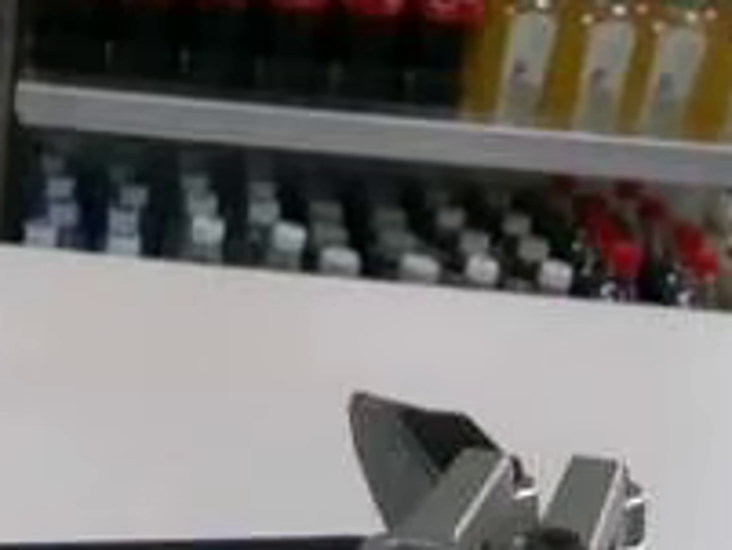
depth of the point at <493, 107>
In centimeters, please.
120.2 centimeters

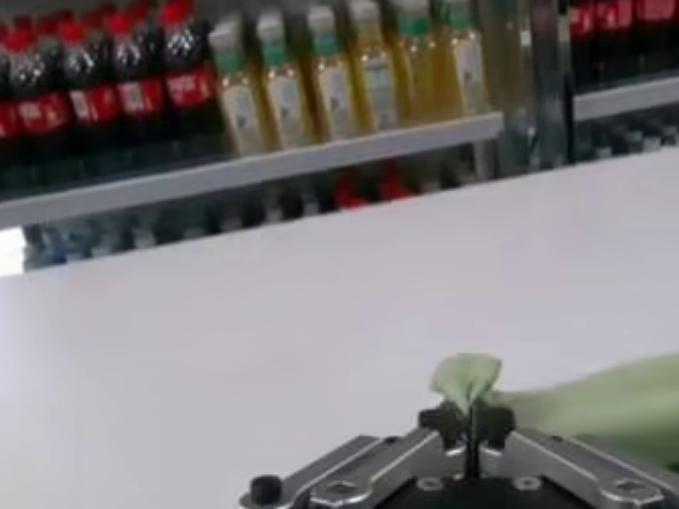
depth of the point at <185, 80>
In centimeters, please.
102.8 centimeters

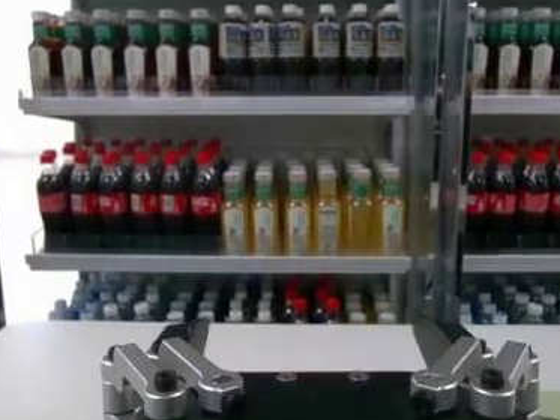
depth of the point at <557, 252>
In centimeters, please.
112.3 centimeters

